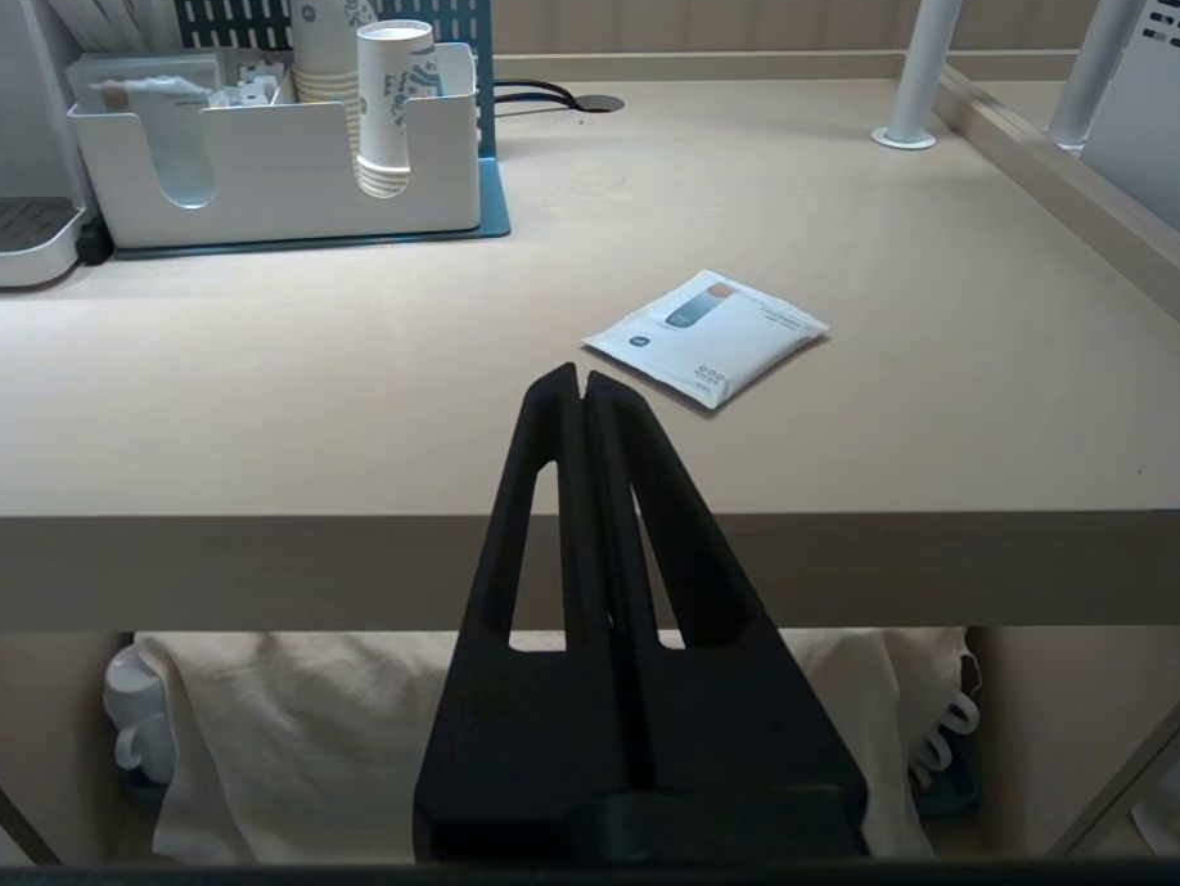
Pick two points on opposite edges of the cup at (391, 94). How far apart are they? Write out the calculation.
True size ≈ 5.6 cm
Endpoints: (358, 95), (439, 93)
Size in the image = √((439 − 358)² + (95 − 93)²) = 81 px
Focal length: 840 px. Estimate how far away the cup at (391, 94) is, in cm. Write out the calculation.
Distance from the camera = focal length × true size ÷ size in the image = 840 × 5.6 ÷ 81 = 58.1 cm
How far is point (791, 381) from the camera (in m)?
0.484
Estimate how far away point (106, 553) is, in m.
0.426
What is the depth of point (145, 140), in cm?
57.4
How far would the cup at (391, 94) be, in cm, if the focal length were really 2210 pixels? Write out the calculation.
Distance from the camera = focal length × true size ÷ size in the image = 2210 × 5.6 ÷ 81 = 152.8 cm
